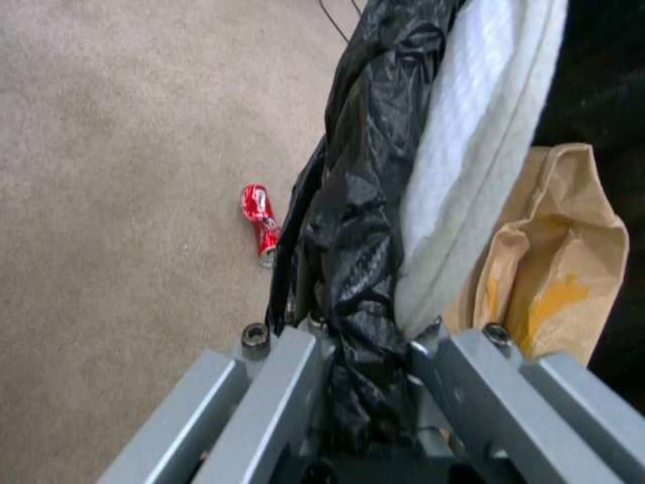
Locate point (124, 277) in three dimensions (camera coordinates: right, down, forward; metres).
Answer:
(-0.320, 0.046, 0.527)

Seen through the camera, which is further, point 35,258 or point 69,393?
point 35,258

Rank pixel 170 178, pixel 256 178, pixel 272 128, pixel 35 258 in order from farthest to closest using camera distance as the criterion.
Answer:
pixel 272 128
pixel 256 178
pixel 170 178
pixel 35 258

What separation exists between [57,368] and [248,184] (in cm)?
42.8

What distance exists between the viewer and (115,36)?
2.524 ft

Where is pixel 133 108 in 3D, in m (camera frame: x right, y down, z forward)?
(-0.403, -0.209, 0.695)

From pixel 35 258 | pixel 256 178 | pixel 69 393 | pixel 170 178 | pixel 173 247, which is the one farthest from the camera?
pixel 256 178

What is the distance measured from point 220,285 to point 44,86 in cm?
44.2

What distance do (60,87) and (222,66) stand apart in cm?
38.8

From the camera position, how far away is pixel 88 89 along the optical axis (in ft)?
2.175

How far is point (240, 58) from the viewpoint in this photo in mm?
973

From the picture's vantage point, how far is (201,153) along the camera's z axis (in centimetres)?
72.7

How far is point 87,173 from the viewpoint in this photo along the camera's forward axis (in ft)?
1.902

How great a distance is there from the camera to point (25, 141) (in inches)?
21.80

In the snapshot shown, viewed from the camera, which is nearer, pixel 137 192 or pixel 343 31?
pixel 137 192

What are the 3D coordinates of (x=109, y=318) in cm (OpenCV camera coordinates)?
(-32.0, 8.9, 48.9)

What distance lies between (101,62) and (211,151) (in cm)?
27.3

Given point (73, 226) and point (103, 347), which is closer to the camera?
point (103, 347)

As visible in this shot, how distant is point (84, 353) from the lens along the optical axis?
17.91 inches

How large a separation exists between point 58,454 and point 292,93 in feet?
2.783

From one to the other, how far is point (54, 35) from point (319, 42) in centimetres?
85.2

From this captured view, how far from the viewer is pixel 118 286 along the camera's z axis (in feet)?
1.698

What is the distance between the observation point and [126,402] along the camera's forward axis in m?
0.452
